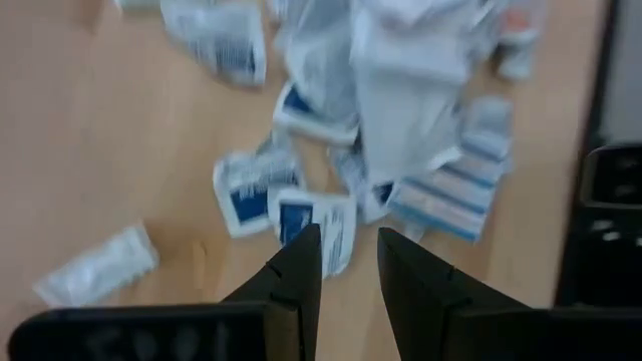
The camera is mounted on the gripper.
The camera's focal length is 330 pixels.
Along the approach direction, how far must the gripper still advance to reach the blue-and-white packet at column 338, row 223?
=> 7 centimeters
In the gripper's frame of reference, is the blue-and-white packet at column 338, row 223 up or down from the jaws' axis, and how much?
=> down 3 centimeters
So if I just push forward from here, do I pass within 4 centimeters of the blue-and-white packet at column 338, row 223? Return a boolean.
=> true
